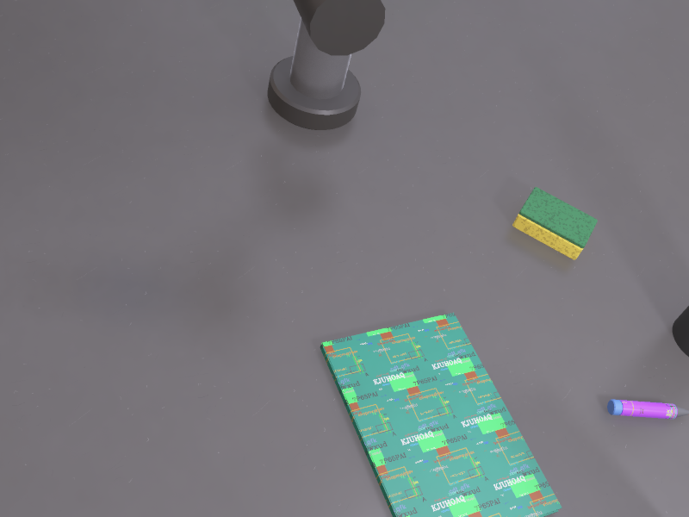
### What is the distance between the camera and the sponge near x=555, y=223? Tell me briefly.
The camera is 1018 millimeters from the sponge near x=555, y=223.

### Between the book near x=436, y=424 and the marker near x=645, y=409, how far is it? Tell me briefly.
Roughly 245 millimeters in a straight line.

### How far back from the lens is the marker near x=645, y=409? Tell me briefly.
Looks like 878 millimeters.

### Estimate the distance from the camera to the book near x=436, y=424. Tell me briefly.
Close to 819 millimeters.

### Which is nearest the camera out of the surface at x=474, y=389 and the surface at x=548, y=115? Tell me briefly.
That would be the surface at x=474, y=389.

### How far is the surface at x=227, y=140 from me, looking through this camera? Tell me briefly.
Maybe 1036 millimeters.

### In this picture, how far from the camera is the surface at x=226, y=462? Tell me briefly.
The surface at x=226, y=462 sits about 757 millimeters away.

